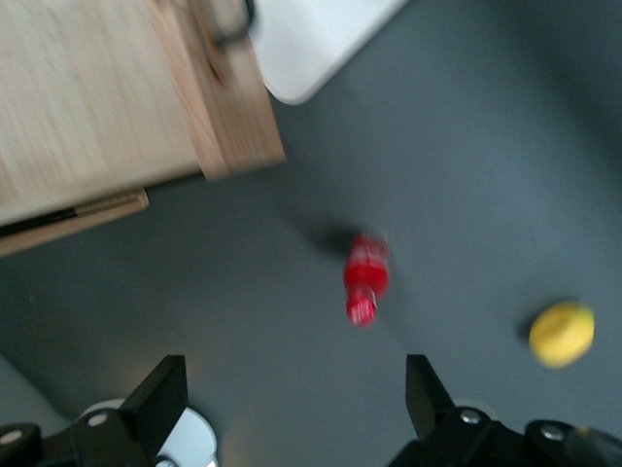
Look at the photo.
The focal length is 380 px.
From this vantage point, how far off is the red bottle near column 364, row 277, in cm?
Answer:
40.0 cm.
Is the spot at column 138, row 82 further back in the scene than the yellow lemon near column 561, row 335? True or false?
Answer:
False.
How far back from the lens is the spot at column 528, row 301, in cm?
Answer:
51.9 cm.
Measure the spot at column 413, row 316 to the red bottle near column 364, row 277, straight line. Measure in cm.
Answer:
19.8 cm.
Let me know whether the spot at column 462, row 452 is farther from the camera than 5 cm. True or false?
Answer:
True.
